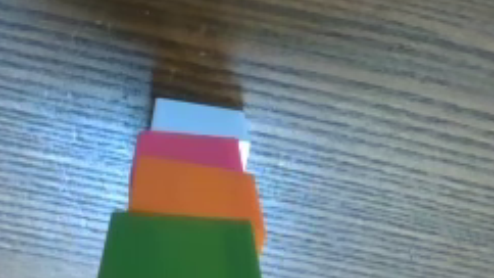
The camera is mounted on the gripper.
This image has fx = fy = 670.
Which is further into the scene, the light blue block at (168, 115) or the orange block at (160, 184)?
It would be the light blue block.
